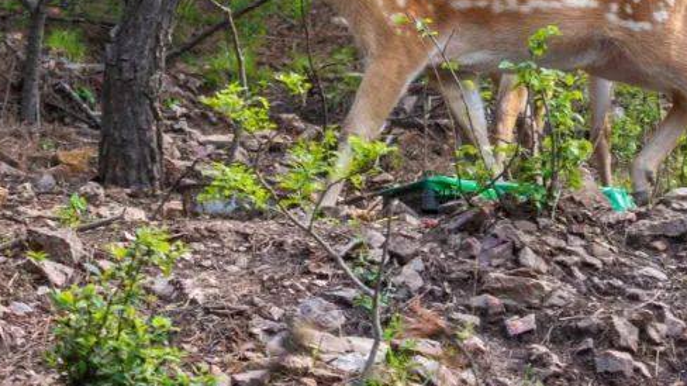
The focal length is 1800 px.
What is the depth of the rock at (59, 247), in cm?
687.1
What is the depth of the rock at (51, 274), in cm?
663.7
